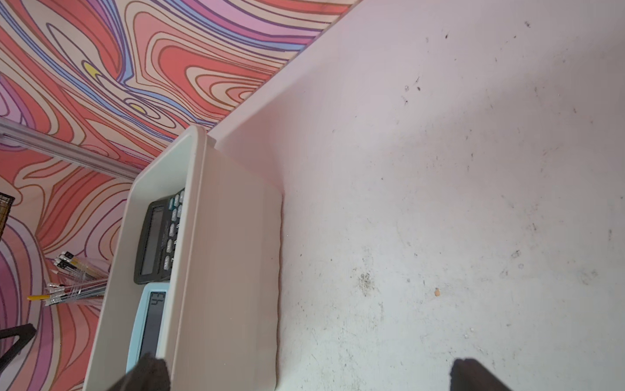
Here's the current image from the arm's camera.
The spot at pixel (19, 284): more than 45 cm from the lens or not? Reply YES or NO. YES
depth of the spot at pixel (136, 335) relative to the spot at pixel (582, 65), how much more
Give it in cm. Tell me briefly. About 12.1 cm.
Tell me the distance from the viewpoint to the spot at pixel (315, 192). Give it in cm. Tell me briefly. It's about 38.1 cm away.
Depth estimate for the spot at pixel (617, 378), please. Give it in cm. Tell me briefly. That's 16.2 cm.
